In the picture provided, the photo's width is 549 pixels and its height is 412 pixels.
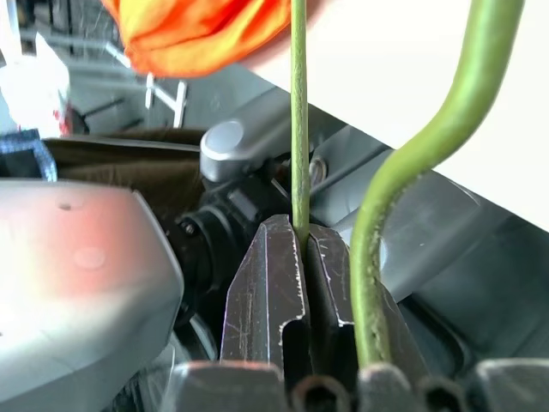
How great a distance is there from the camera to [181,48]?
24.3 centimetres

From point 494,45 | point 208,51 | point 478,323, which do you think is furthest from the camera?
point 478,323

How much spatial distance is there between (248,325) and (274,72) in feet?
0.583

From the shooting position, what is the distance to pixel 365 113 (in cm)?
16.7

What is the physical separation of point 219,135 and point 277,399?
37.9cm

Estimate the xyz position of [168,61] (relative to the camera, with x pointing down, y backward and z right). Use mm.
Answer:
(-108, -252, -76)

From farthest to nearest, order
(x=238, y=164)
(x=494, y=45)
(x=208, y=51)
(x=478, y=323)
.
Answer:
(x=478, y=323)
(x=238, y=164)
(x=208, y=51)
(x=494, y=45)

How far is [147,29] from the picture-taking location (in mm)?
245

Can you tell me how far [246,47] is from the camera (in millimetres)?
215

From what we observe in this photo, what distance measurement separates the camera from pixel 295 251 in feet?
0.231

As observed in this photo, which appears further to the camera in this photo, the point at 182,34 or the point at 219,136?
the point at 219,136

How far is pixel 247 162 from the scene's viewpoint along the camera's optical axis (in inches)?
14.77

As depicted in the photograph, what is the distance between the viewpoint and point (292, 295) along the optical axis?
2.37 inches

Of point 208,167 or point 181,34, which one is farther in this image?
point 208,167

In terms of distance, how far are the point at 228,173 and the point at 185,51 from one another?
0.150m

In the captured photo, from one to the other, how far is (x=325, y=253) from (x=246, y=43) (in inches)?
7.28

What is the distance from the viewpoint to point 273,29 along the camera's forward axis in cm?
20.1

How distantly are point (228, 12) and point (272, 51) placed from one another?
39 mm

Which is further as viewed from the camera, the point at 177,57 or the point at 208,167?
the point at 208,167

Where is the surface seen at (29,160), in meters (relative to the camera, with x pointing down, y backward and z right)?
(-0.109, -0.809, -0.581)

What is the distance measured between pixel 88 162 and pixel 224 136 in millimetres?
660

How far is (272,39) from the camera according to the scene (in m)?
0.209

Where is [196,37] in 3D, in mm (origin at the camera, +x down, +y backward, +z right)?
(-116, -232, -51)
